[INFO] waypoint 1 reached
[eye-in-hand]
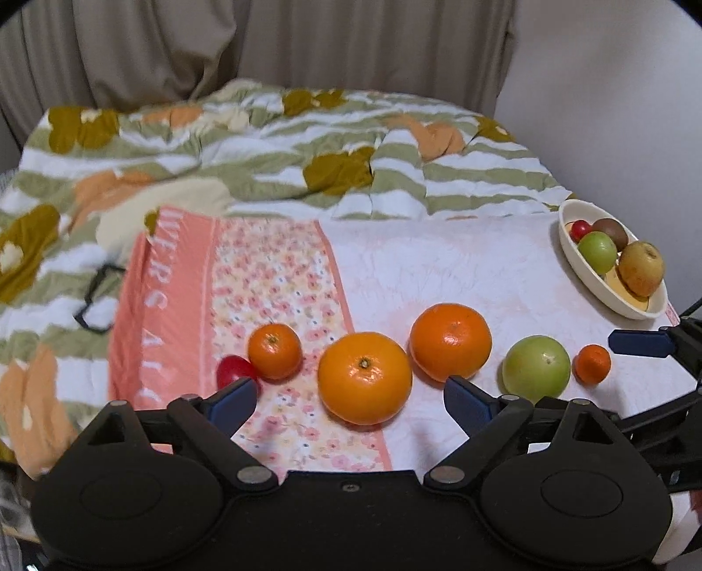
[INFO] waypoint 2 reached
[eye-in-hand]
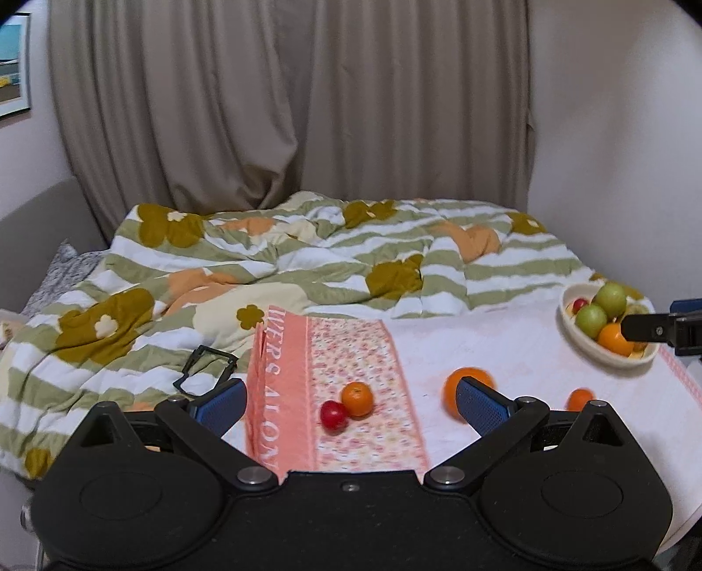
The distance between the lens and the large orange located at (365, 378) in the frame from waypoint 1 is 7.2 inches.
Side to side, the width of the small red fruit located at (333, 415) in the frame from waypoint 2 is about 1.1 inches.
